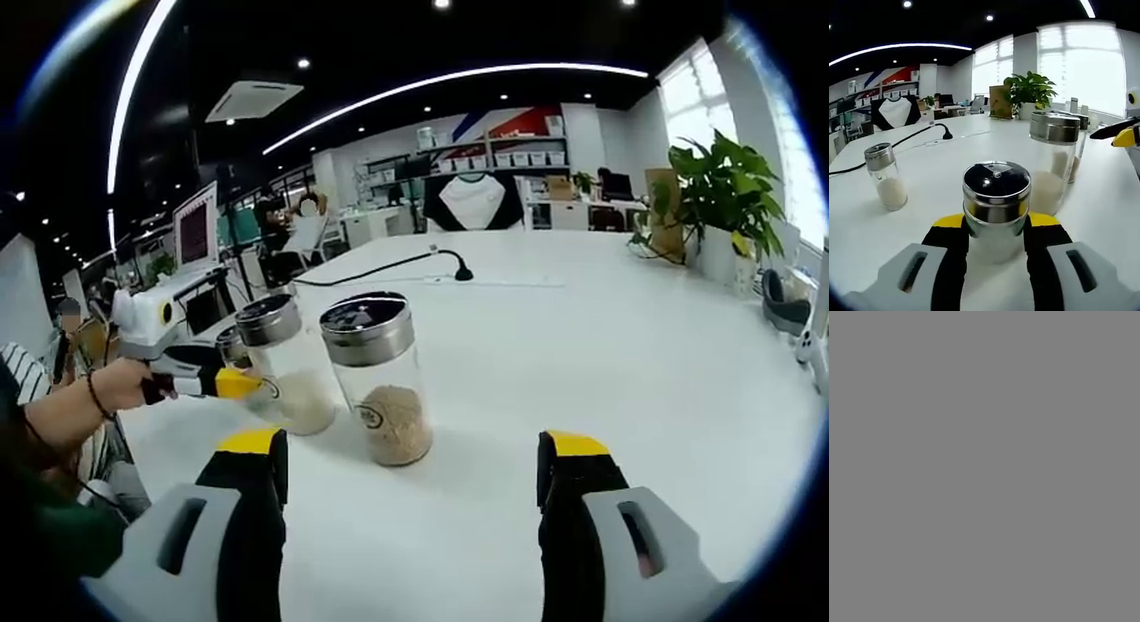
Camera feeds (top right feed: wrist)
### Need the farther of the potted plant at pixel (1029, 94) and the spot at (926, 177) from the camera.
potted plant at pixel (1029, 94)

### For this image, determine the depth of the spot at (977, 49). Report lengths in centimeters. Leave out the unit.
326.5

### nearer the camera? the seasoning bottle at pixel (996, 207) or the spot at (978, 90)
seasoning bottle at pixel (996, 207)

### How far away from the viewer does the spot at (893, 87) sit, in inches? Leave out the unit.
134.6

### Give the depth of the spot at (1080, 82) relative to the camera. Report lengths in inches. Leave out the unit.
63.2

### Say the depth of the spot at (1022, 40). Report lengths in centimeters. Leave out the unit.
206.9

